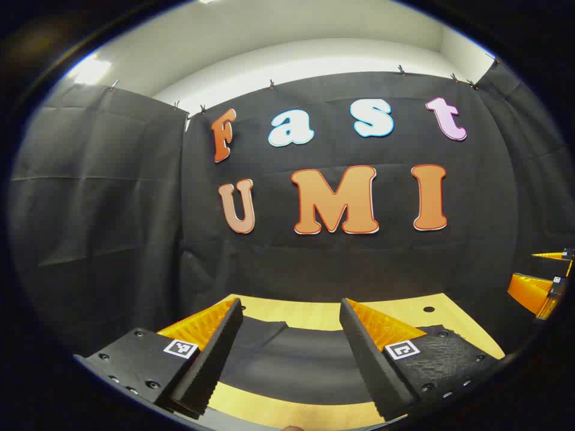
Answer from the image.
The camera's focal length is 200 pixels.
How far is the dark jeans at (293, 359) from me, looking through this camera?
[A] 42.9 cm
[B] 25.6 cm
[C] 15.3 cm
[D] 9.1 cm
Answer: [A]
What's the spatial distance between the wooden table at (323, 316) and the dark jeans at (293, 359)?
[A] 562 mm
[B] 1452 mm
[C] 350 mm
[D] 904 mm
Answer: [C]
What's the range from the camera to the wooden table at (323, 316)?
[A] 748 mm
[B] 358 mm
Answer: [A]
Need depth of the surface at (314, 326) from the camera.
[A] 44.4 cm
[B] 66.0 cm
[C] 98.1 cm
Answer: [B]
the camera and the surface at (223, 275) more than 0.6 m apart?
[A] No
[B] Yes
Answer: [B]
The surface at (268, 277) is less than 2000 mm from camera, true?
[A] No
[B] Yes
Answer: [B]
